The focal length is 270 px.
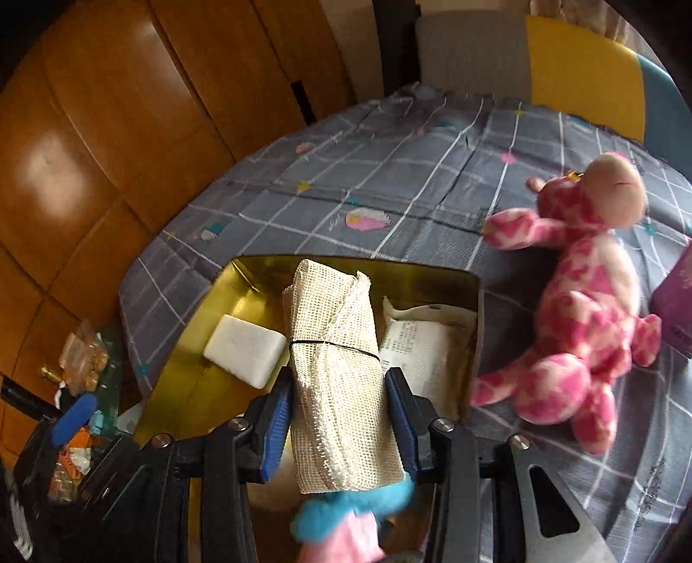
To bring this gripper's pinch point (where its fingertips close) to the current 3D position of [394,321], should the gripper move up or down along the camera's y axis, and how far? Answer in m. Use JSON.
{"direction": "up", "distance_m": 0.021}

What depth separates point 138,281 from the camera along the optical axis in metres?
0.49

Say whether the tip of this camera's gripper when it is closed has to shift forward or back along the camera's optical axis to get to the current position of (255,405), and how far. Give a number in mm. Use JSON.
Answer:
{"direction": "back", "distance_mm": 41}

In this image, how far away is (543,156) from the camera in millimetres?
315

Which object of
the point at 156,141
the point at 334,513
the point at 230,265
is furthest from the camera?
the point at 156,141

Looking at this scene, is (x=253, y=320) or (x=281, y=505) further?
(x=253, y=320)

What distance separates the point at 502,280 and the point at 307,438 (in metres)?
0.23

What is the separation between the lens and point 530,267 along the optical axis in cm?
22.6

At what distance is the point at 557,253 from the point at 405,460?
0.958 ft

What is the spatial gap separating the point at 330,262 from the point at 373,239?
0.296 ft

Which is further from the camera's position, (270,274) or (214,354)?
(270,274)

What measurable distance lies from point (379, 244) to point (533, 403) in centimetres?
24.3

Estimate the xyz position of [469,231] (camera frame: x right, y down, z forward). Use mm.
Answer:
(150, -82, 274)

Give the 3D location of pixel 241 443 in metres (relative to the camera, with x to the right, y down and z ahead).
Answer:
(-0.030, 0.044, 0.070)

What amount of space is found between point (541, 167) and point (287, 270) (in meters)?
0.44

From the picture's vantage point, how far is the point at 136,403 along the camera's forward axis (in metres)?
0.51

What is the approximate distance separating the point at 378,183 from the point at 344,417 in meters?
0.37

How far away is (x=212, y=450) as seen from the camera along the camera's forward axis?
0.203 feet

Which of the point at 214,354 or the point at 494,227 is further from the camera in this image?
the point at 214,354

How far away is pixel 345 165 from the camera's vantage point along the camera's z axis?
0.45 meters

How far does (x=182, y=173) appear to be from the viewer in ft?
2.21

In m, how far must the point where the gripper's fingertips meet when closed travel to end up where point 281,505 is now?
0.13

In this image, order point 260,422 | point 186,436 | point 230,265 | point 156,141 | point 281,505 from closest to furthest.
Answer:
point 260,422 → point 281,505 → point 186,436 → point 230,265 → point 156,141

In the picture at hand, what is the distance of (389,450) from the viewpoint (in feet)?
0.30

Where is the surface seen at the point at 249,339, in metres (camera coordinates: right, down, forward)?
(-0.091, 0.038, 0.254)

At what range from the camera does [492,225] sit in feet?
0.56

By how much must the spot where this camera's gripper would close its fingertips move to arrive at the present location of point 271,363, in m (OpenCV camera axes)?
(-0.065, 0.021, 0.109)
